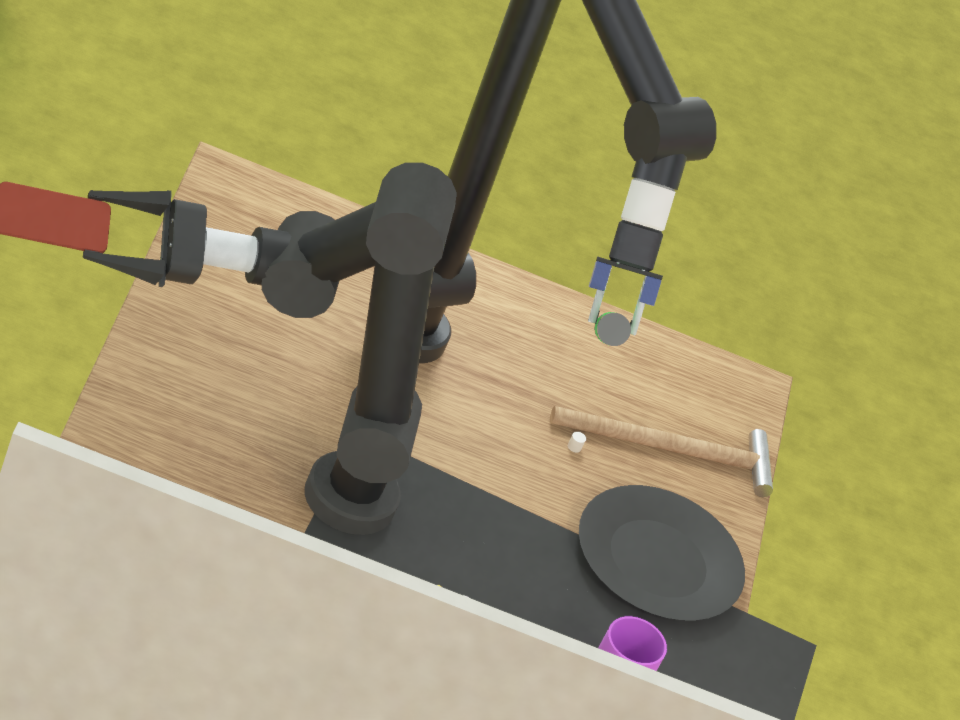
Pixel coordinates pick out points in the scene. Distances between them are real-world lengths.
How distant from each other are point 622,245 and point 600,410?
52.7 centimetres

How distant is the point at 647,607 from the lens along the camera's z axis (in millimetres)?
4028

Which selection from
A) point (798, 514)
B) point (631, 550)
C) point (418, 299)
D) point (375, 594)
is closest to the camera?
point (375, 594)

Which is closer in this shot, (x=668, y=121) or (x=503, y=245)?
(x=668, y=121)

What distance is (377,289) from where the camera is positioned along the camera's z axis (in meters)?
3.739

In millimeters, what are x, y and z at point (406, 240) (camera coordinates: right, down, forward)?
(-89, -144, 3646)

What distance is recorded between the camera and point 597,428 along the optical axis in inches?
167.23

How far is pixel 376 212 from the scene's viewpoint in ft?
11.982

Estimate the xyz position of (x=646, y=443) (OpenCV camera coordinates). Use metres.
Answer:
(0.235, 0.118, 4.268)

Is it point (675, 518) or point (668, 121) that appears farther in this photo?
point (675, 518)

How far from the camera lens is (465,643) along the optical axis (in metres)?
3.355

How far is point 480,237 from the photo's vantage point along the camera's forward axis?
19.740 ft

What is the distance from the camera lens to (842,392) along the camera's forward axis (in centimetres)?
603.8

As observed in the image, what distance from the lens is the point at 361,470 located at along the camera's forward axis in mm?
3902

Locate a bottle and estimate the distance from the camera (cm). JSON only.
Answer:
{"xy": [612, 328], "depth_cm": 379.2}

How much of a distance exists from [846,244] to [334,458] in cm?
259.8

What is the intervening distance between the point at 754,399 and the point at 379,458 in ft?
2.508

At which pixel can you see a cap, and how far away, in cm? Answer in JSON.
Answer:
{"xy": [576, 442], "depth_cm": 421.1}

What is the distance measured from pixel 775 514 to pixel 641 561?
1.647 meters
